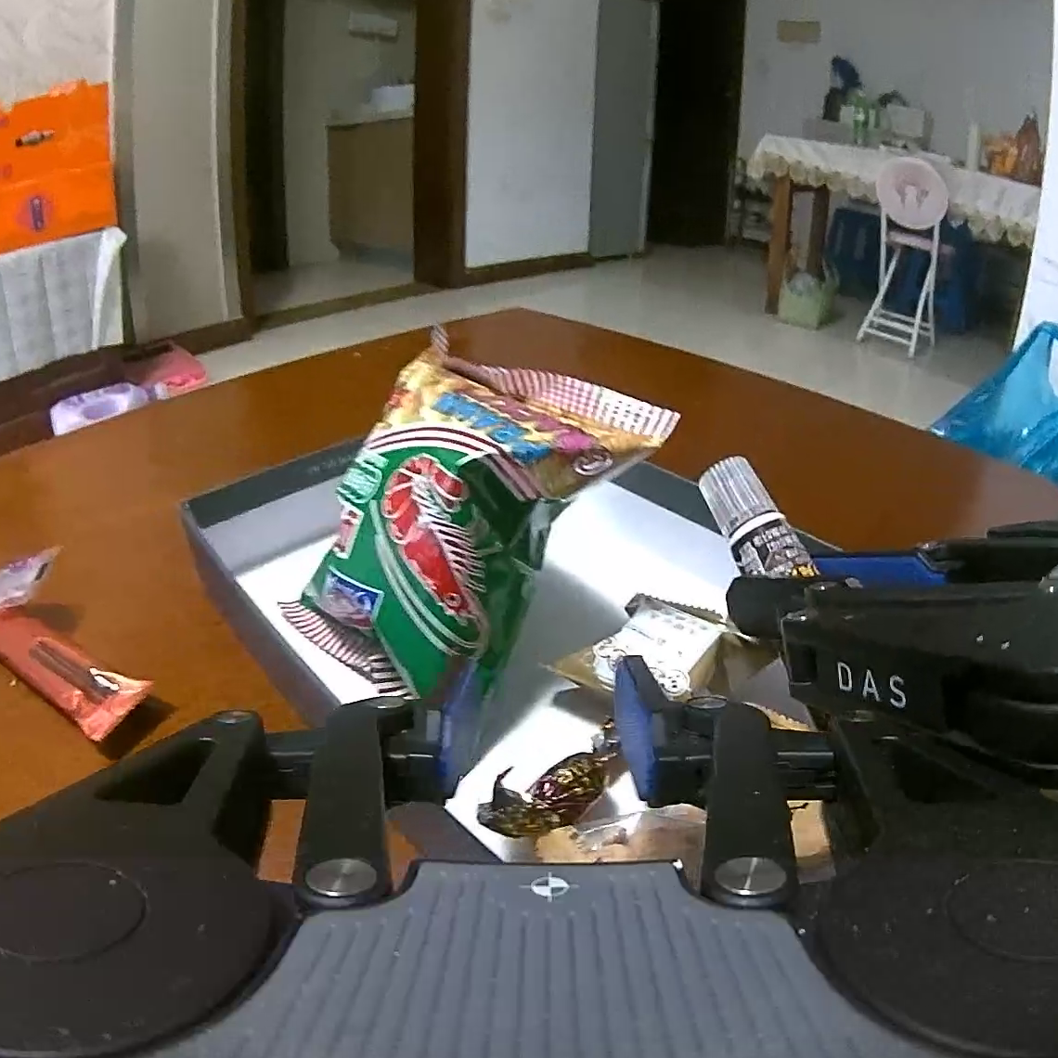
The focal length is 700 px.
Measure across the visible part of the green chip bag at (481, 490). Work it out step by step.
Real size: about 12.0 cm
Endpoints: (366, 678), (553, 373)
Size in pixels = sqrt((553 - 366)^2 + (678 - 373)^2) = 358 px
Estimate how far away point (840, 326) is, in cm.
265.7
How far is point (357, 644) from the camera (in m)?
0.235
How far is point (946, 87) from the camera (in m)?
3.080
